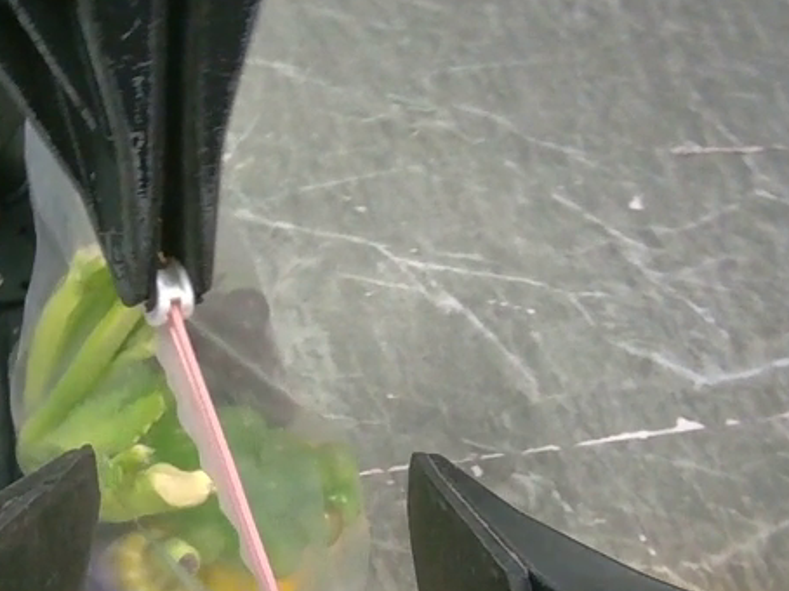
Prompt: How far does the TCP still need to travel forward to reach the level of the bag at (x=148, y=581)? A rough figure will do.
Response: About 2 centimeters, forward only.

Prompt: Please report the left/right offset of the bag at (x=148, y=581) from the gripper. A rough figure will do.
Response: For the bag at (x=148, y=581): 4 centimeters to the left.

